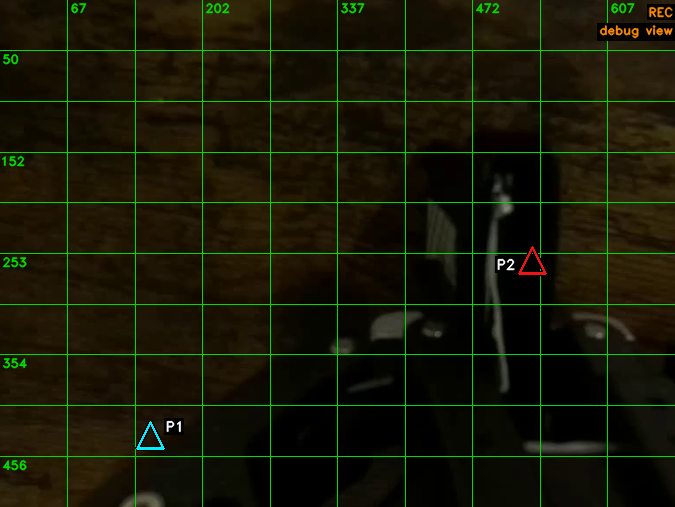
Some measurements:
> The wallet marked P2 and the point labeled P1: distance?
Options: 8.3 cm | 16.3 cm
16.3 cm
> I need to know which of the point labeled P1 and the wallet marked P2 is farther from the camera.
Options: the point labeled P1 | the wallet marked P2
the point labeled P1
